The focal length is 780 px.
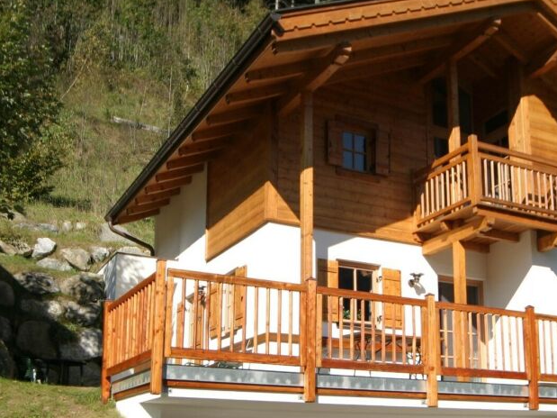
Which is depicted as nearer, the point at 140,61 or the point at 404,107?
the point at 404,107

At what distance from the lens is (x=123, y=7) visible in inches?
1697

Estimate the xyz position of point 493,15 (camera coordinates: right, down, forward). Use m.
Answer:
(3.87, -3.45, 14.20)

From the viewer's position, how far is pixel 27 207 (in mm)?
27882

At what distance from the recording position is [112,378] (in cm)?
1131

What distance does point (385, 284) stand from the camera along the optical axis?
13.3m

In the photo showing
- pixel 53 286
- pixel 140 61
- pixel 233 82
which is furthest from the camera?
pixel 140 61

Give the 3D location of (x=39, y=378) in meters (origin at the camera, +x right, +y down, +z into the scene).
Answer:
(-5.66, 4.02, 18.51)

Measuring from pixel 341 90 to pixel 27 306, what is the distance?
11.3 meters

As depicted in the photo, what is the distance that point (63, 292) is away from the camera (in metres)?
22.5

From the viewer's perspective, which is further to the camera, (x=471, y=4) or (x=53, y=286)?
(x=53, y=286)

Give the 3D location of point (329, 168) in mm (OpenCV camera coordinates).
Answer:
(884, -677, 13465)

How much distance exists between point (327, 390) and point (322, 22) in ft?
17.4

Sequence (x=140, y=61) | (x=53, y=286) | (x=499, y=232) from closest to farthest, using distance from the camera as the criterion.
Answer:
1. (x=499, y=232)
2. (x=53, y=286)
3. (x=140, y=61)

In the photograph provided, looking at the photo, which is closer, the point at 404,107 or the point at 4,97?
the point at 4,97

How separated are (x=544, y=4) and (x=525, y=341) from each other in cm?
651

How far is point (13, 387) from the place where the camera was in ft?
37.5

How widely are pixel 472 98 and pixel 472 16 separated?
3172mm

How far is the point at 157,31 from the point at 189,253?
94.9 feet

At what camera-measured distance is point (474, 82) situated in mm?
16728

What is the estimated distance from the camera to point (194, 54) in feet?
146

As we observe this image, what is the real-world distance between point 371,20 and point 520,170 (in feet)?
13.4

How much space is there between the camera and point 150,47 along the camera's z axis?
42566mm
